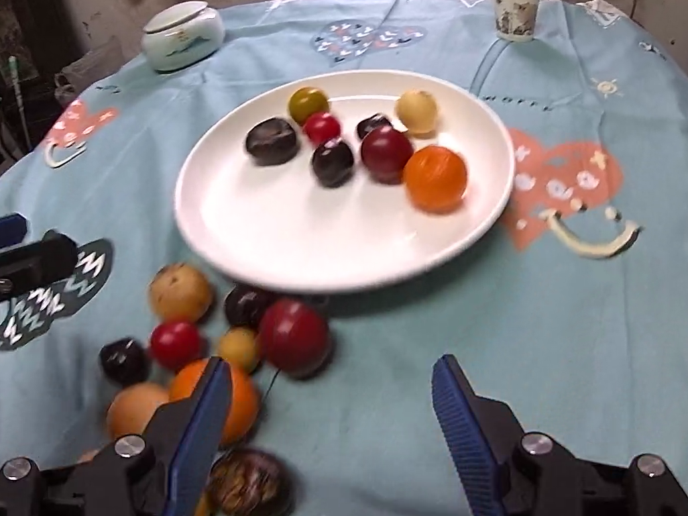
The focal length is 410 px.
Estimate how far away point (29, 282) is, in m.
0.125
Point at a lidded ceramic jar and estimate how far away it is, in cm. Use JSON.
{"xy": [182, 36], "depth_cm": 52.4}
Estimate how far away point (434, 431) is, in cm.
19.4
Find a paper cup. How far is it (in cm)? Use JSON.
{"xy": [516, 7], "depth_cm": 42.3}
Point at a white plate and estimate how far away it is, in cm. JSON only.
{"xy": [272, 238], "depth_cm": 29.0}
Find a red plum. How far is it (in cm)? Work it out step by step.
Position in the image: (294, 336)
Endpoints: (262, 316), (328, 360)
Span in pixels = √((328 - 262)² + (360 - 316)²) = 79 px
Physical span ≈ 4.2 cm
Distance from the camera = focal length × physical span / span in pixels = 410 × 4.2 / 79 = 21.8 cm
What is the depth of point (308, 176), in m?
0.327
